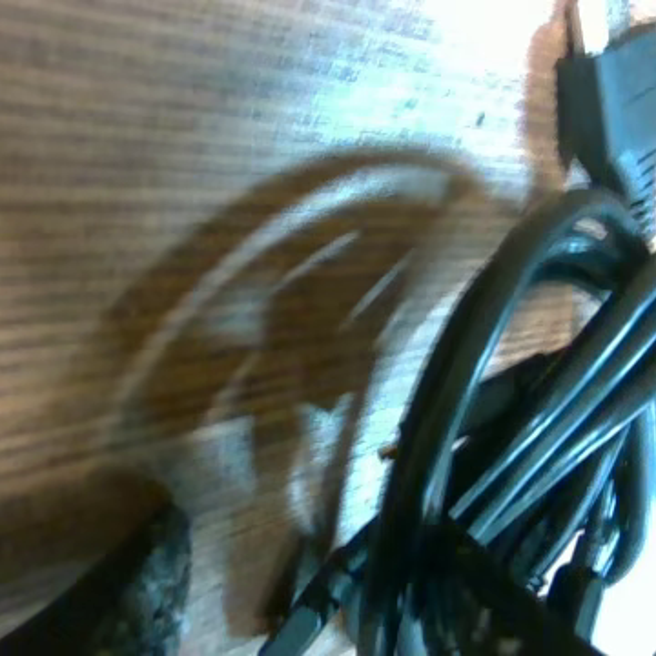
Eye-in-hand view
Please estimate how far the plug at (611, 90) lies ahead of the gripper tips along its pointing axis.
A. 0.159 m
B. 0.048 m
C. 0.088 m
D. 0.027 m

B

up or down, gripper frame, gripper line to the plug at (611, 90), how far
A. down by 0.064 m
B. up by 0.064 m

B

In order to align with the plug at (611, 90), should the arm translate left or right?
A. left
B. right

B

